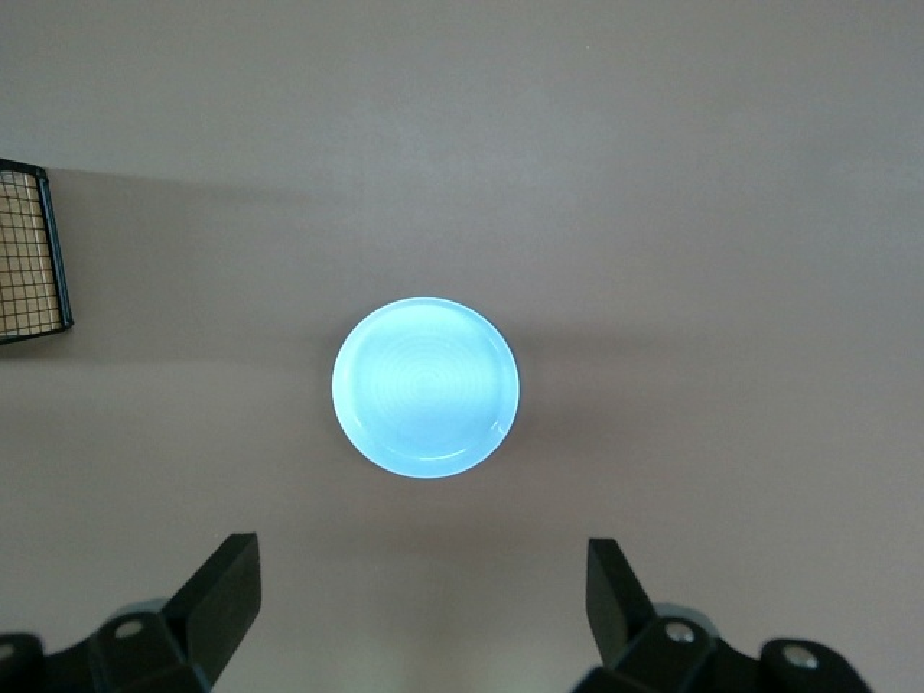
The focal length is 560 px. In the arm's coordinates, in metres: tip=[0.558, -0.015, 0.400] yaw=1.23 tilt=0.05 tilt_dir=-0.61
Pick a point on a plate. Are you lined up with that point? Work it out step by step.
Plate: pixel (425, 383)
Spot straight below the gripper: (455, 343)
Error right in the image ~ -0.032 m
Error up in the image ~ -0.041 m
Image right, in the arm's axes = (cos(yaw), sin(yaw)) = (cos(1.23), sin(1.23)) = (0.334, 0.942)
Image up, in the arm's axes = (-sin(yaw), cos(yaw)) = (-0.942, 0.334)
Move = error right * image right + error up * image up = -0.032 * (0.334, 0.942) + (-0.041) * (-0.942, 0.334) = (0.028, -0.044) m
Target = tip + move = (0.558, -0.015) + (0.028, -0.044) = (0.586, -0.059) m
Length of the move = sqrt(0.028**2 + (-0.044)**2) = 0.052 m
Lined up (within 0.02 m)? 0.052 >= 0.02, so no
